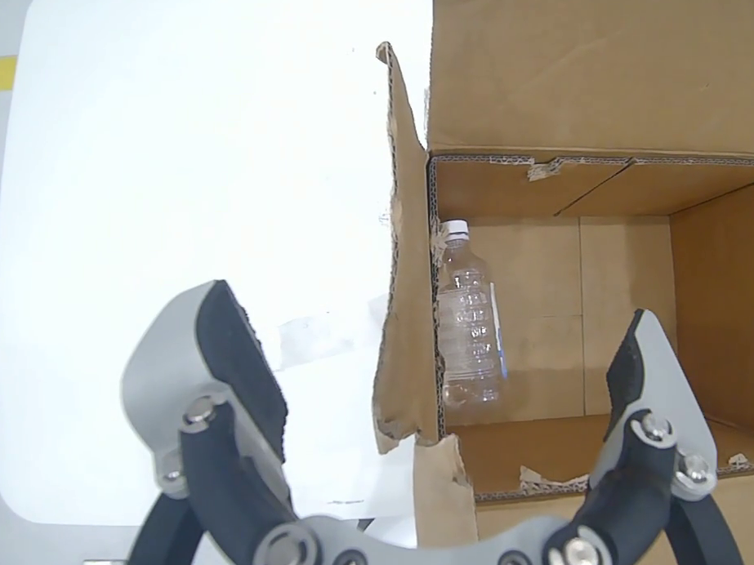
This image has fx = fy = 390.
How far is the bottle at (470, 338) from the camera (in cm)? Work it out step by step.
Real size ≈ 20.6 cm
Endpoints: (461, 221), (477, 420)
Size in the image = √((477 − 461)² + (420 − 221)²) = 200 px
Distance = focal length × real size ÷ size in the image = 390 × 20.6 ÷ 200 = 40.2 cm
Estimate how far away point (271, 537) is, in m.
0.060
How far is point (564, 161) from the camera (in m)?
0.278
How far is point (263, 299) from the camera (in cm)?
40.1
